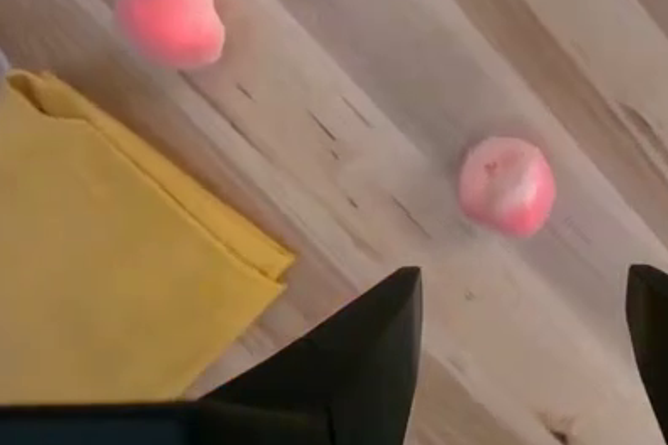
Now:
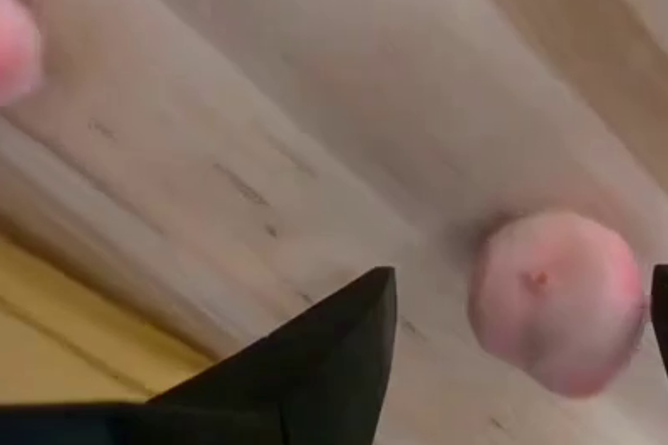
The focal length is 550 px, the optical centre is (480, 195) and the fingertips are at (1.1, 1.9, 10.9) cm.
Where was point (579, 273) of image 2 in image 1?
[514, 165]
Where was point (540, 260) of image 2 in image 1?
[494, 157]
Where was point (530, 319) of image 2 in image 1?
[487, 187]
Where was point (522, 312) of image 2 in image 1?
[483, 184]
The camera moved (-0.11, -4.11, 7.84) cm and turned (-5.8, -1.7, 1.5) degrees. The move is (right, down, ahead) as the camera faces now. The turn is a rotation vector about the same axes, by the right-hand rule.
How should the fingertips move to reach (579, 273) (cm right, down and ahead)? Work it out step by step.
Match in image 1: (514, 165)
Lens distortion: small
With the camera's turn undone = (514, 165) rotated by (5.8, 1.7, -1.5) degrees = (529, 107)
Shift in y = 107 - 273 = -166 px
Pixels from centre = 107 - 195 = -88 px
Depth = (focal length * move down - pixels from centre * move ahead) / shift = (550 * (-4.11) - (-88) * 7.84) / (-166) = (-2260.5 - (-689.92)) / (-166) = -1570.58 / (-166) = 9.5 cm
Right of the camera = (x - centre x) * depth / focal length = (579 - 480) * 9.5 / 550 = 1.7 cm
Down from the camera = (y - centre y) * depth / focal length = (273 - 195) * 9.5 / 550 = 1.3 cm
From the fingertips = (right, down, depth) - fingertips = (1.7, 1.3, 9.5) - (1.1, 1.9, 10.9) = (0.6, -0.6, -1.4) cm
Would closing now pinch that exact spot? yes
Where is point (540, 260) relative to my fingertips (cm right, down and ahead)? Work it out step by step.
Match in image 1: (494, 157)
Lens distortion: small
With the camera's turn undone = (494, 157) rotated by (5.8, 1.7, -1.5) degrees = (509, 100)
Shift in y = 100 - 260 = -160 px
Pixels from centre = 100 - 195 = -95 px
Depth = (focal length * move down - pixels from centre * move ahead) / shift = (550 * (-4.11) - (-95) * 7.84) / (-160) = (-2260.5 - (-744.8)) / (-160) = -1515.7 / (-160) = 9.5 cm
Right of the camera = (x - centre x) * depth / focal length = (540 - 480) * 9.5 / 550 = 1.0 cm
Down from the camera = (y - centre y) * depth / focal length = (260 - 195) * 9.5 / 550 = 1.1 cm
From the fingertips = (right, down, depth) - fingertips = (1.0, 1.1, 9.5) - (1.1, 1.9, 10.9) = (-0.1, -0.8, -1.4) cm
Would closing now pinch that exact spot? maybe
